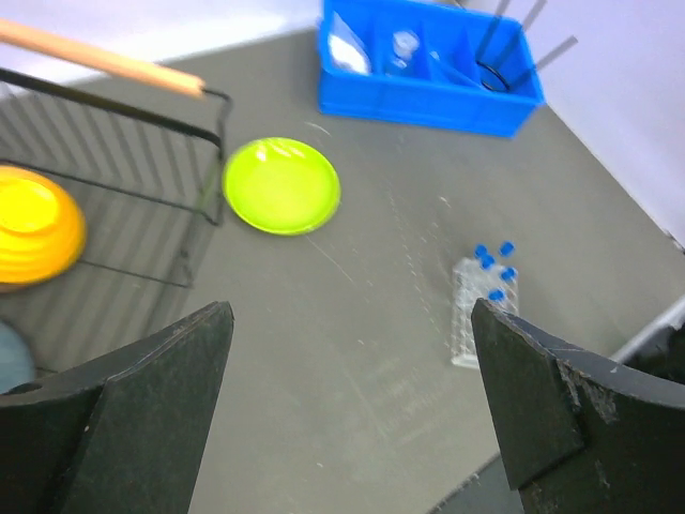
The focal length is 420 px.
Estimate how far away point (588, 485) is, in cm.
7.6
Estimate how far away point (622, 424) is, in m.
0.066
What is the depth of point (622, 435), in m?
0.066
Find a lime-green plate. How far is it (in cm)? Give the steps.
Pixel: (282, 186)
Endpoints: (224, 186), (339, 186)
Size in the image = 339 − 224 = 115 px
True size ≈ 15.3 cm
Distance from the camera = focal length × true size ÷ size in the image = 420 × 15.3 ÷ 115 = 55.9 cm
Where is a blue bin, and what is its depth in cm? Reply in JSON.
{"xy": [443, 95], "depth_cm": 61.7}
